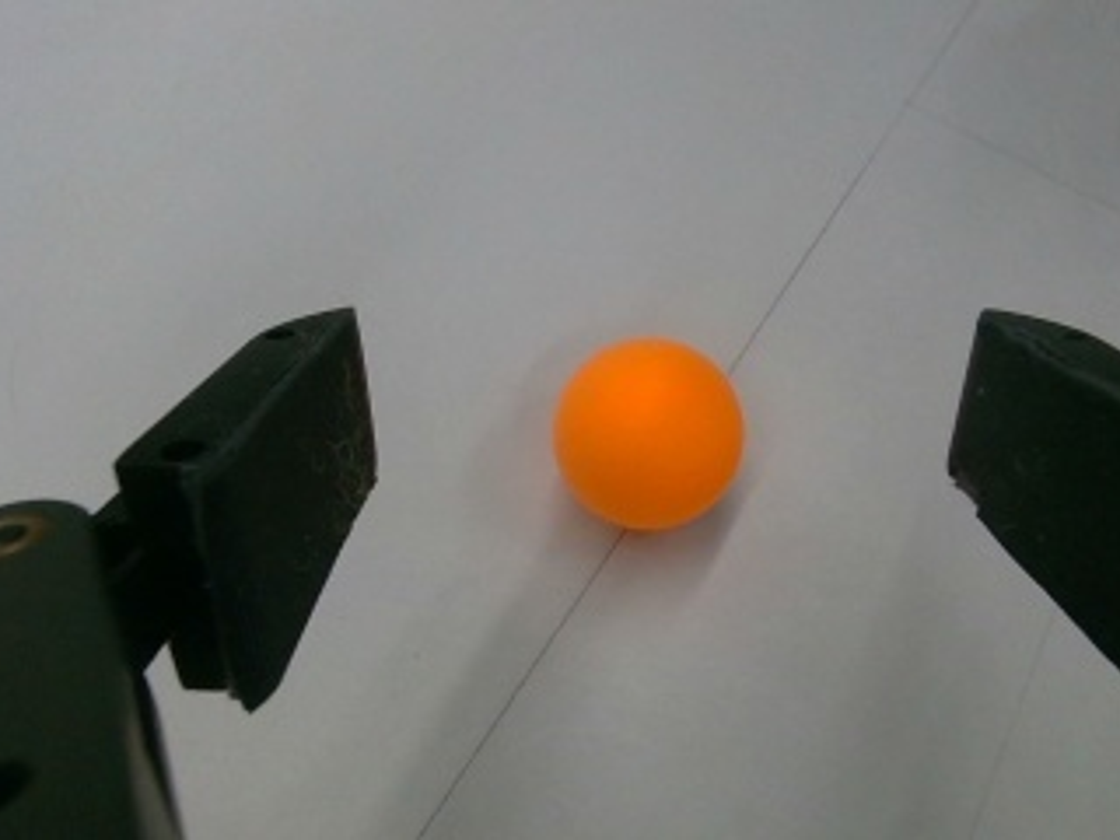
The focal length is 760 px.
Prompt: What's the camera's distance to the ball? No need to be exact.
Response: Roughly 6in.

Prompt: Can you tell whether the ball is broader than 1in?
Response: Yes.

